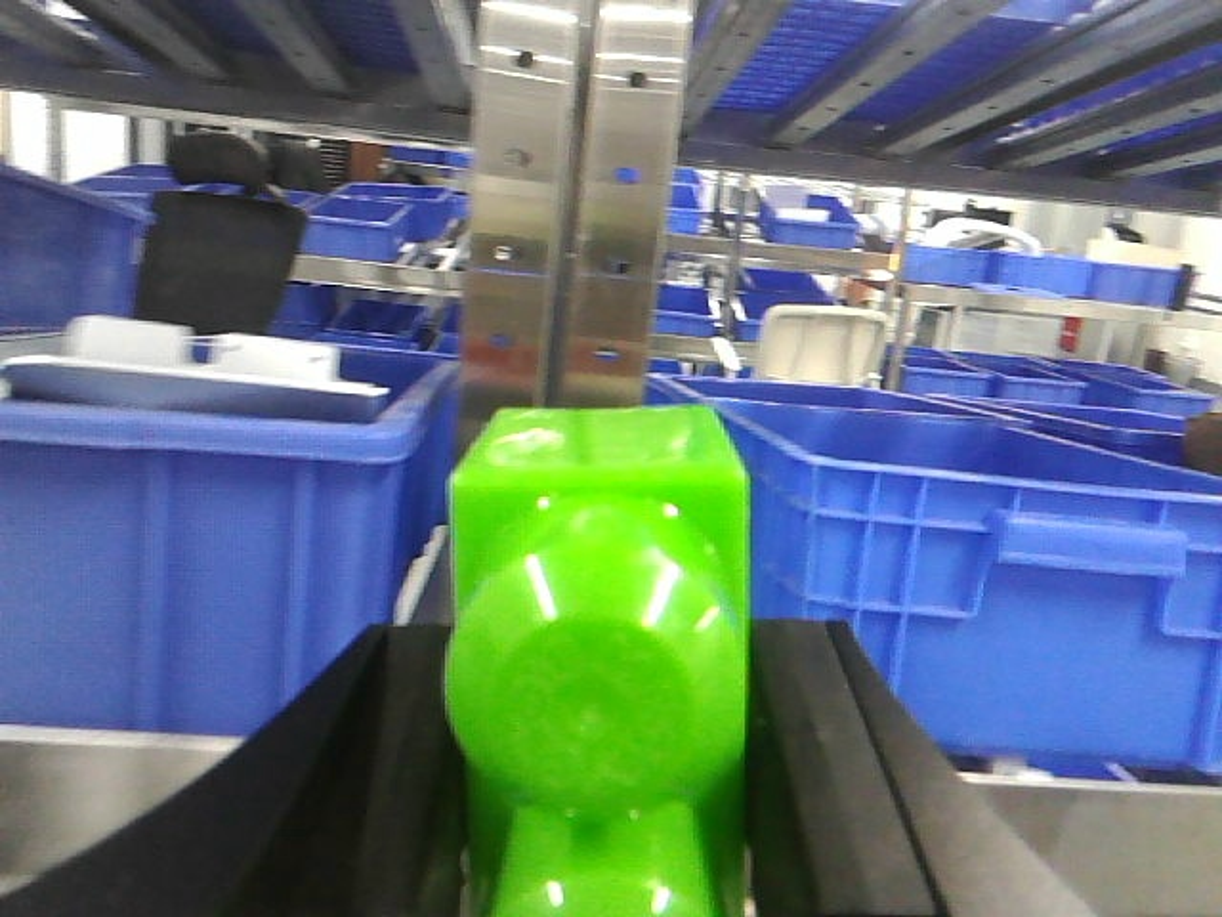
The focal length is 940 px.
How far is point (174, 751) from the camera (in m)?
0.44
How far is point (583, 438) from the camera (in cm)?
11.0
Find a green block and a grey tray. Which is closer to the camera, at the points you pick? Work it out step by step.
Green block: at (596, 575), depth ≈ 8.7 cm
Grey tray: at (212, 388), depth ≈ 46.3 cm
Depths: 8.7 < 46.3
Answer: green block
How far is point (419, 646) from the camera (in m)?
0.11
